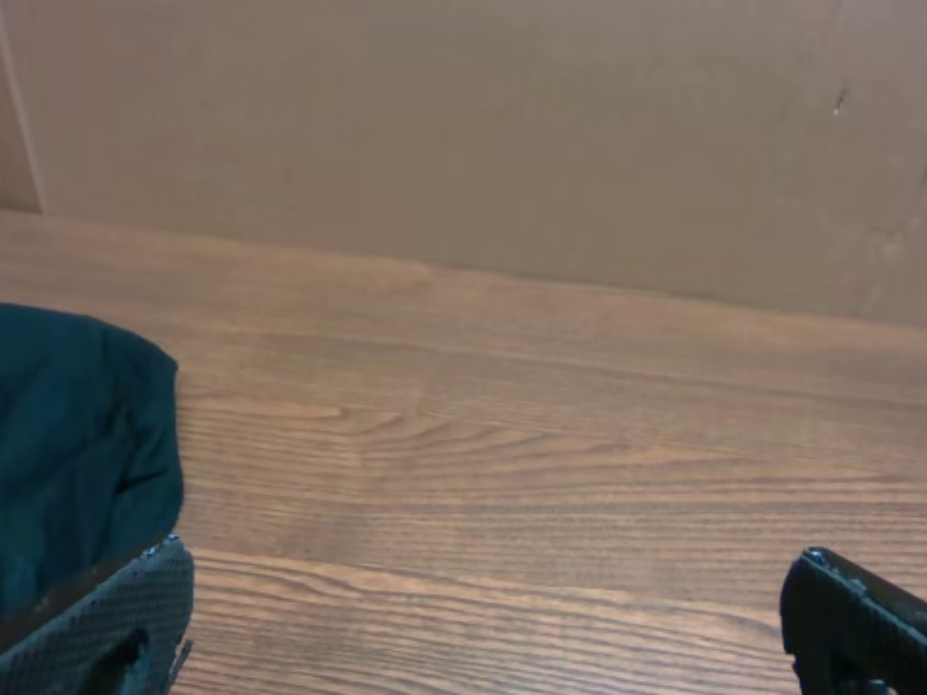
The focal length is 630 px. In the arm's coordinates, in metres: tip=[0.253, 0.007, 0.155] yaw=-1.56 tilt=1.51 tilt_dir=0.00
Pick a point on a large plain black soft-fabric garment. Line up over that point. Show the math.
Large plain black soft-fabric garment: pixel (29, 472)
Where the gripper would land: below the picture
Offset right in the picture: about -0.196 m
Offset up in the picture: about 0.158 m
Picture right, in the arm's axes = (cos(yaw), sin(yaw)) = (cos(-1.56), sin(-1.56)) = (0.011, -1.000)
Picture up, in the arm's axes = (-sin(yaw), cos(yaw)) = (1.000, 0.011)
Move = offset right * picture right + offset up * picture up = -0.196 * (0.011, -1.000) + 0.158 * (1.000, 0.011) = (0.156, 0.198) m
Target = tip + move = (0.253, 0.007) + (0.156, 0.198) = (0.409, 0.205) m
Distance to move = sqrt(0.156^2 + 0.198^2) = 0.252 m
Lined up to begin with (within 0.02 m)? 0.252 >= 0.02, so no
